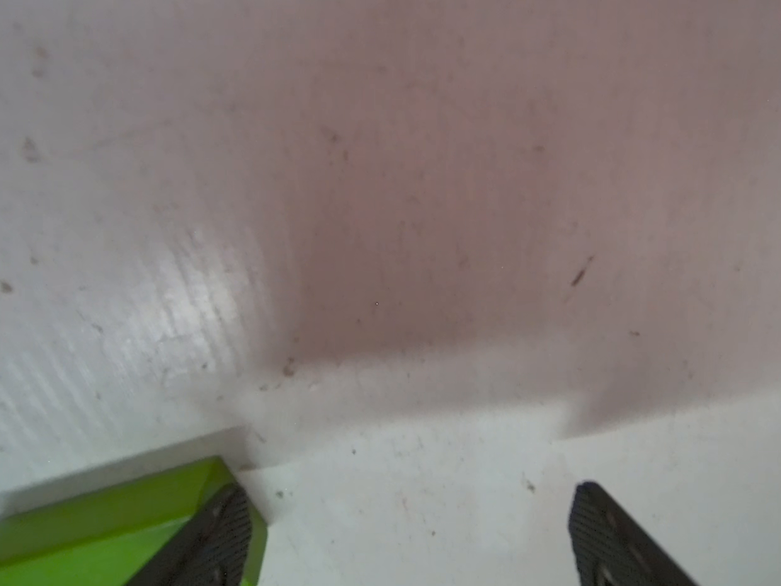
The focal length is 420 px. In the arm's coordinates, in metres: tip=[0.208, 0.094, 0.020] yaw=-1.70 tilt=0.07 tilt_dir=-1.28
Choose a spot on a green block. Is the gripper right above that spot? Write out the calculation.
Green block: pixel (94, 541)
Going straight down, the gripper lands at: (417, 454)
Gap right in the image ≈ -0.073 m
Gap up in the image ≈ -0.006 m
Image right, in the arm's axes = (cos(yaw), sin(yaw)) = (cos(-1.70), sin(-1.70)) = (-0.129, -0.992)
Image up, in the arm's axes = (-sin(yaw), cos(yaw)) = (0.992, -0.129)
Move = gap right × image right + gap up × image up = -0.073 × (-0.129, -0.992) + (-0.006) × (0.992, -0.129) = (0.003, 0.073) m
Goal = tip + move = (0.208, 0.094) + (0.003, 0.073) = (0.211, 0.167) m
Distance to move = √(0.003² + 0.073²) = 0.073 m
Lined up (within 0.02 m)? 0.073 ≥ 0.02, so no
